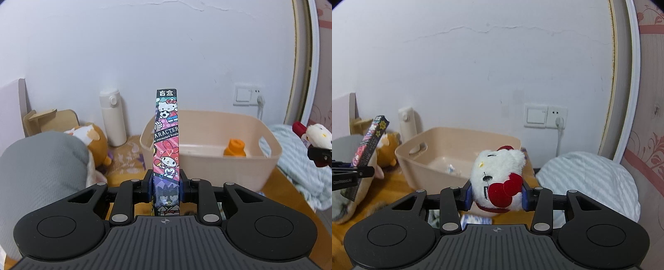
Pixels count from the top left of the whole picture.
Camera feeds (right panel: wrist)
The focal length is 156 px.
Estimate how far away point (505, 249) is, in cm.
4.5
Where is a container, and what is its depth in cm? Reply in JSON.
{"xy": [423, 172], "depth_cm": 29.6}
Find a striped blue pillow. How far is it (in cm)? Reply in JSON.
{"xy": [591, 182], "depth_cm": 36.6}
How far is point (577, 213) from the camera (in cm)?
6.3
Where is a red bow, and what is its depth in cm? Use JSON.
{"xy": [500, 194], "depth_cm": 10.8}
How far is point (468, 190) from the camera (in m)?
0.108
